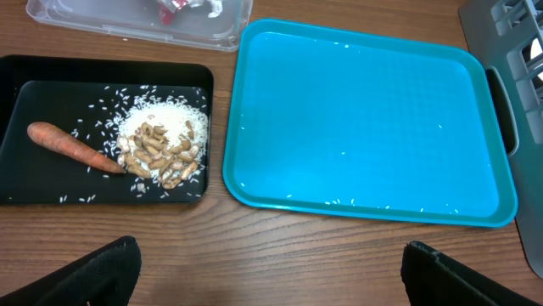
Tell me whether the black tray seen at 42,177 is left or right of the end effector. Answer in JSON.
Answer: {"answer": "left"}
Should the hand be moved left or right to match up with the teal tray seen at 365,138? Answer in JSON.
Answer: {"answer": "right"}
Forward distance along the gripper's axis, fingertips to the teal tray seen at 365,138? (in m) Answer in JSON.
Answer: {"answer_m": 0.301}
